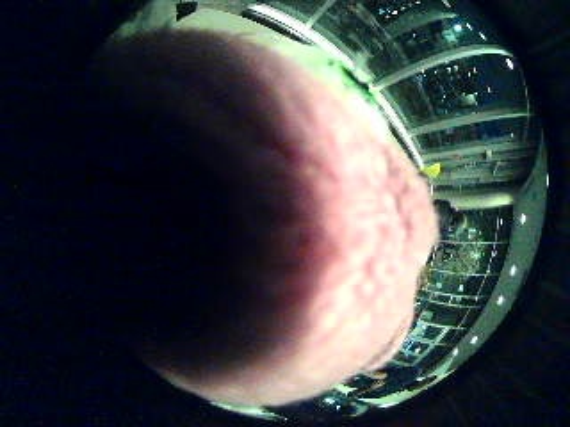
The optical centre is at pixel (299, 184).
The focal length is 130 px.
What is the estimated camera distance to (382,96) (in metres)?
1.601

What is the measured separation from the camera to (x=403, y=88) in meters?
2.100
